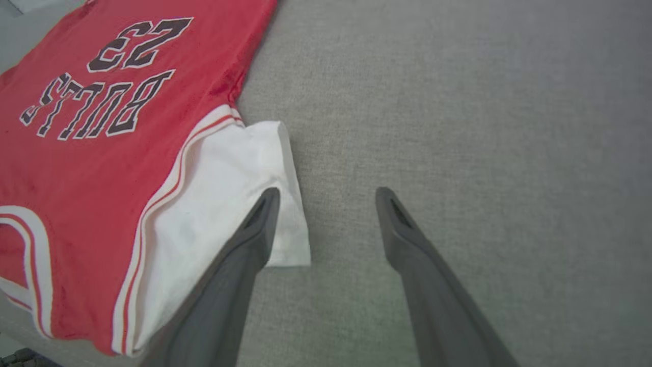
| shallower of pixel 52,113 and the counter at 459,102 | The counter at 459,102. |
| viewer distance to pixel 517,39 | 7.3 inches. |
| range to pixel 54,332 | 5.5 inches. |
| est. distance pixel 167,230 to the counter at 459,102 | 7.9 inches. |
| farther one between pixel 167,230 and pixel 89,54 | Pixel 89,54. |
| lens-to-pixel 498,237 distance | 4.9 inches. |
